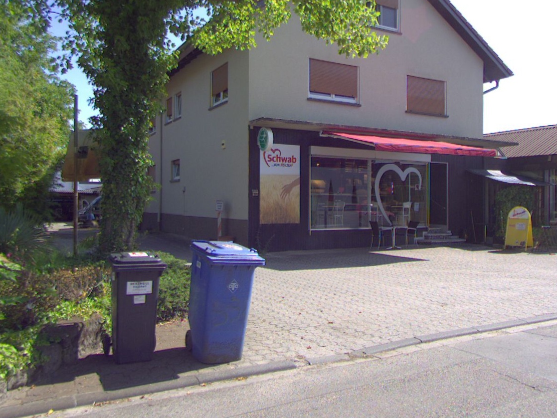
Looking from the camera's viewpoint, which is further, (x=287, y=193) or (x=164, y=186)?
(x=164, y=186)

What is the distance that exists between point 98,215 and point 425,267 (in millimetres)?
7535

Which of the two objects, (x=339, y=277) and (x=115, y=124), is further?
(x=339, y=277)

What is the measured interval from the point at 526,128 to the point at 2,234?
69.6 feet

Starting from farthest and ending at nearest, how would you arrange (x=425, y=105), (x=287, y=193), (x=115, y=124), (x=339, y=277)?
(x=425, y=105), (x=287, y=193), (x=339, y=277), (x=115, y=124)

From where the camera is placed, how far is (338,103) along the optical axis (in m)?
15.6

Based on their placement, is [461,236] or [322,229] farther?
[461,236]

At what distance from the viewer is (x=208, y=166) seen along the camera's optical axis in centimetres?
1661

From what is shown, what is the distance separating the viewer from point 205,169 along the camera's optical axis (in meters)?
16.8

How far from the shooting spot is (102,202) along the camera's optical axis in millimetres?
7503

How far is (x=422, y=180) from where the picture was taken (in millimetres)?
17403

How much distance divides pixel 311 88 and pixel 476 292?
8.72 m

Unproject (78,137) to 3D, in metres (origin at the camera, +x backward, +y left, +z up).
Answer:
(-8.21, 3.38, 1.16)

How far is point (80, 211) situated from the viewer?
3992 centimetres

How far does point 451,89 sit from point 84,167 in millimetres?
14410

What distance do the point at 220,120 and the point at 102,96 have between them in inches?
333

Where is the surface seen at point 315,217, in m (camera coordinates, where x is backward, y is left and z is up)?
(-17.56, -1.33, -0.28)

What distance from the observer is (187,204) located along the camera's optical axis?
18492 millimetres

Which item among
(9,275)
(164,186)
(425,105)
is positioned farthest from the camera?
(164,186)

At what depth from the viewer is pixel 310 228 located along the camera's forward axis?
601 inches

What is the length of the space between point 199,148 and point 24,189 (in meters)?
6.66

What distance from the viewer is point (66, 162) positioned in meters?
8.22

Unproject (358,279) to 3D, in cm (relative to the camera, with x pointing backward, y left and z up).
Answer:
(-972, -156, -132)
